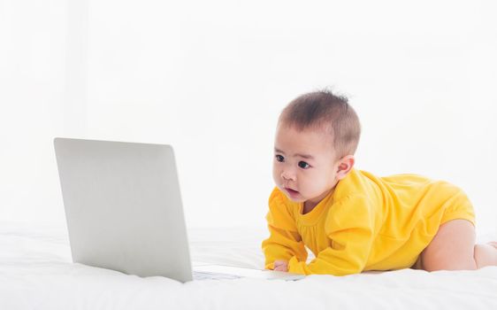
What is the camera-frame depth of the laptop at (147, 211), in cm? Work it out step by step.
Opposite edges: (72, 261), (302, 276)
Physical size across the line of sight ≈ 34.1 cm
Size in pixels = √((302 − 72)² + (276 − 261)²) = 230 px
Focal length ≈ 1170 px
Distance = focal length × physical size ÷ size in pixels = 1170 × 34.1 ÷ 230 = 173.5 cm
